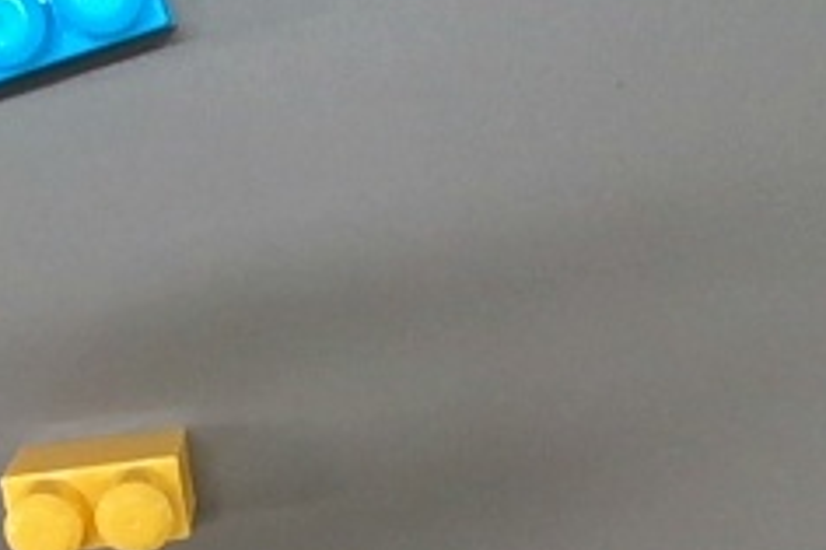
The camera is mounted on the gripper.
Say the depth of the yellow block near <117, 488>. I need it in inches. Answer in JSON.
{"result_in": 18.2}
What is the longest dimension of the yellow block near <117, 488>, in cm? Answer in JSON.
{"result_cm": 6.3}
